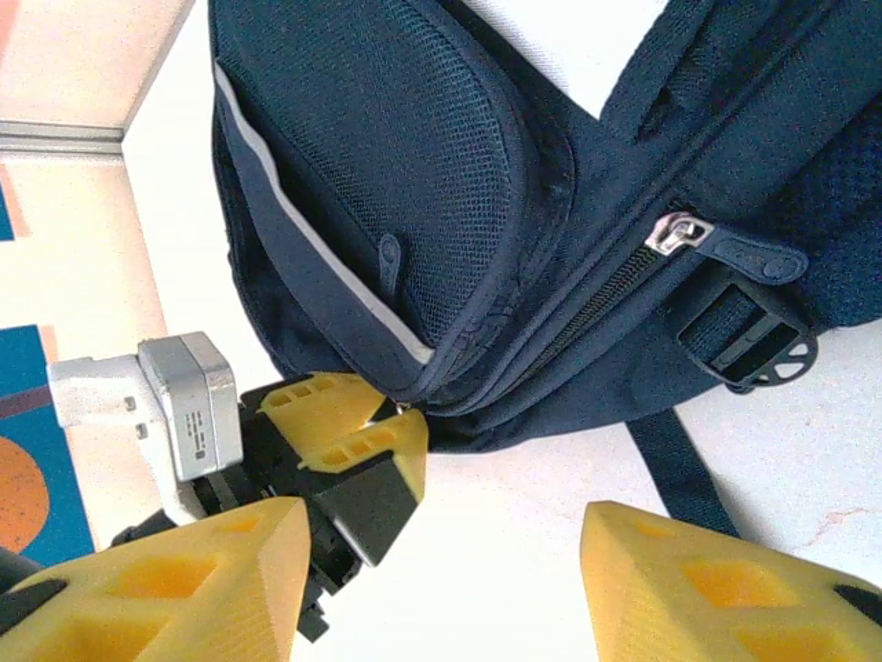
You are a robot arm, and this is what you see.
[request] fingers -> the bag at <455, 207>: lateral, vertical, depth?
A. right by 0.3 centimeters, down by 2.9 centimeters and forward by 10.5 centimeters
B. right by 0.3 centimeters, up by 2.9 centimeters and forward by 10.5 centimeters
[reply] B
